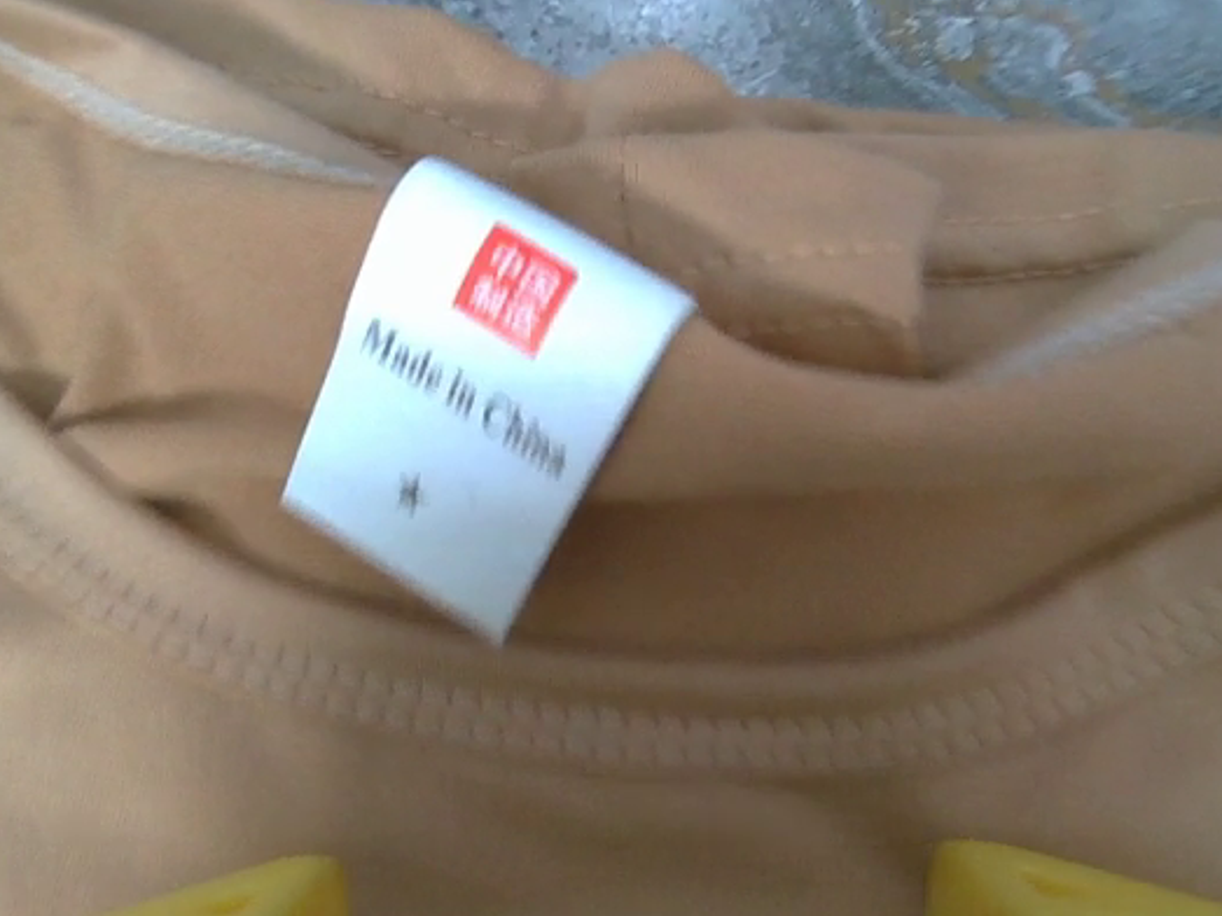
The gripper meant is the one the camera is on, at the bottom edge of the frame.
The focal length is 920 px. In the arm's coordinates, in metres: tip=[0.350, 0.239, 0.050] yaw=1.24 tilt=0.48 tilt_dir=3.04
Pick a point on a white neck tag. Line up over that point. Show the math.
White neck tag: at (489, 426)
Going straight down, the gripper lands at: (639, 887)
Gap right in the picture: about -0.009 m
Gap up in the picture: about 0.045 m
Picture right, in the arm's axes = (cos(yaw), sin(yaw)) = (cos(1.24), sin(1.24)) = (0.325, 0.946)
Picture up, in the arm's axes = (-sin(yaw), cos(yaw)) = (-0.946, 0.325)
Move = gap right * picture right + gap up * picture up = -0.009 * (0.325, 0.946) + 0.045 * (-0.946, 0.325) = (-0.045, 0.006) m
New position = tip + move = (0.350, 0.239) + (-0.045, 0.006) = (0.305, 0.245) m
Length of the move = sqrt((-0.045)^2 + 0.006^2) = 0.045 m
Lined up before moving (within 0.02 m)? 0.045 >= 0.02, so no
